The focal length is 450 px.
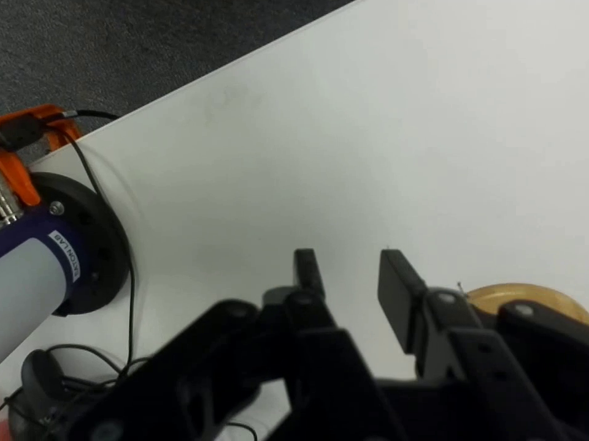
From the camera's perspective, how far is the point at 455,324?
11.3 centimetres

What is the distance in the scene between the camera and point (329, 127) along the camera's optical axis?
0.39 m

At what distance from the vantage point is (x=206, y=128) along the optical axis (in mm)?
399

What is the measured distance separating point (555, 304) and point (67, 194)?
1.518ft

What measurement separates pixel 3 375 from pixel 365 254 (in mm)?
470

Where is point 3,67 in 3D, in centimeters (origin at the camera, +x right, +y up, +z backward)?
(-79.3, 41.8, -117.6)

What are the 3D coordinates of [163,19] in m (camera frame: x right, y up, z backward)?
(-0.325, 0.501, -1.098)

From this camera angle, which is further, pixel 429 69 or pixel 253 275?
pixel 253 275

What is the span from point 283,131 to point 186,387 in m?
0.32

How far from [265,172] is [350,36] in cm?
13.3

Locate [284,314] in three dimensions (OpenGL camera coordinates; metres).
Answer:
(-0.003, -0.026, -0.122)

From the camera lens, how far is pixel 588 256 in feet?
1.35

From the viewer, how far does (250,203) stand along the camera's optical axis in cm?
42.2

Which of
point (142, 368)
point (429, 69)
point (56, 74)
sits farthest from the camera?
point (56, 74)

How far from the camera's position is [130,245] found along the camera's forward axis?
0.45 metres

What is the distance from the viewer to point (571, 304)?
431mm

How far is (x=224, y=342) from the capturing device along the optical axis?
10.6 centimetres

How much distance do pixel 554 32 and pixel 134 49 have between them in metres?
1.03

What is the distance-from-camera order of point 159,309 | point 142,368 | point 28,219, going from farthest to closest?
point 159,309 → point 28,219 → point 142,368

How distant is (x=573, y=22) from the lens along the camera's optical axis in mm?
345

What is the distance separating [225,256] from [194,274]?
4.1 cm

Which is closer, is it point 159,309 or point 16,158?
point 16,158

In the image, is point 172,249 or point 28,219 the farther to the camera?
point 172,249
